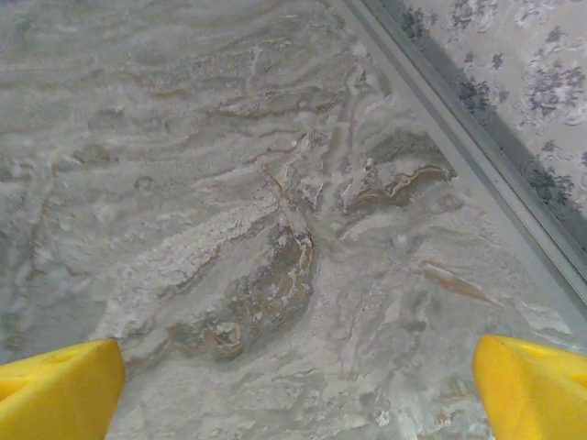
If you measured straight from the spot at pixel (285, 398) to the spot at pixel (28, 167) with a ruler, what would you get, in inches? 10.5 in
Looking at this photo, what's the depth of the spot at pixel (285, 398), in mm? 220 mm
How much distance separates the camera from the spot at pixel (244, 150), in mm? 294 mm
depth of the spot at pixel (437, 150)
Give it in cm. 29.5 cm
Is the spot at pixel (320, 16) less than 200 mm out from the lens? No
